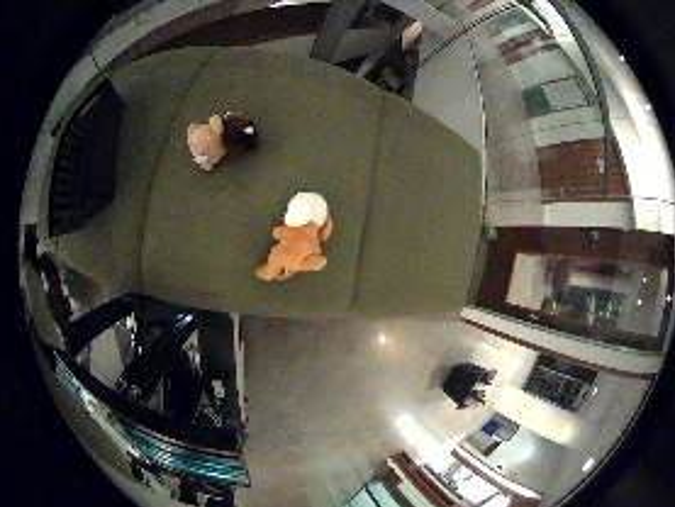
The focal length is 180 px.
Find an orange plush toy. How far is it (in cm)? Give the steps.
Position in the image: (308, 225)
Endpoints: (285, 278), (321, 198)
Apparent size = sqrt((321 - 285)^2 + (278 - 198)^2) = 88 px
Physical size: about 18.2 cm
Distance = focal length * physical size / apparent size = 180 * 18.2 / 88 = 37.2 cm
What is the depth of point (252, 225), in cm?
37.7
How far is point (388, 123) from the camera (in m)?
0.491
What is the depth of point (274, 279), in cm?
40.5
